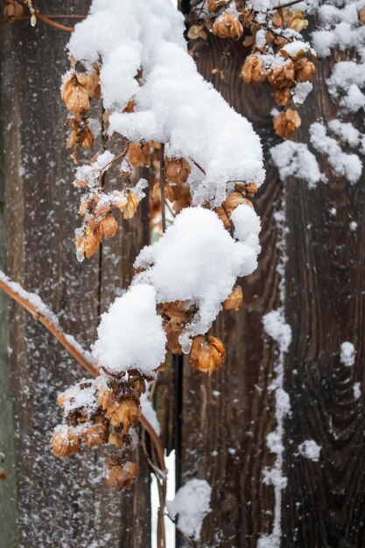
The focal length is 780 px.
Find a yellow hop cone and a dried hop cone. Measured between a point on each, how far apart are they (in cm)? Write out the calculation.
Yellow hop cone: pixel (207, 354), depth ≈ 54.9 cm
Dried hop cone: pixel (75, 95), depth ≈ 60.4 cm
Gap in the image plane ≈ 21.9 cm
Depth gap = 60.4 − 54.9 = 5.5 cm
Total distance = √(gap in the image plane² + depth gap²) = √(21.9² + 5.5²) = 22.6 cm
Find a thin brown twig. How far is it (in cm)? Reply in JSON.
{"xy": [162, 185], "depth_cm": 57.2}
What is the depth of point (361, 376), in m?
0.768
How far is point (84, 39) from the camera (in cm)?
60.8
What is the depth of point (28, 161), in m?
0.760
